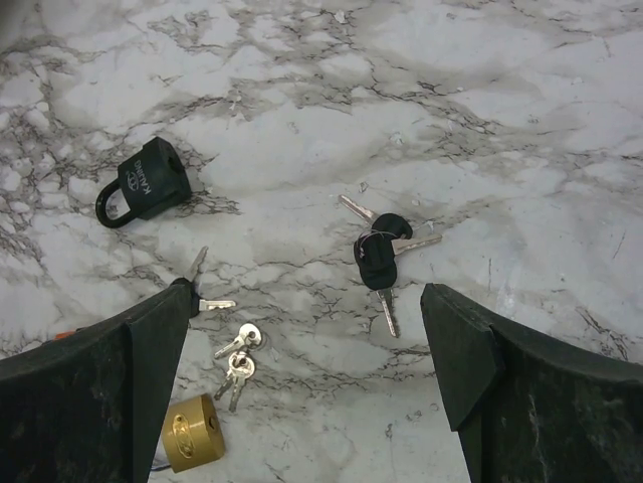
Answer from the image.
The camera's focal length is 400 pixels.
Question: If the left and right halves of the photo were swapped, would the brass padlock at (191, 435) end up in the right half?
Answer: yes

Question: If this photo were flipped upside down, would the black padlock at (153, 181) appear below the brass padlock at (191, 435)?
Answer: yes

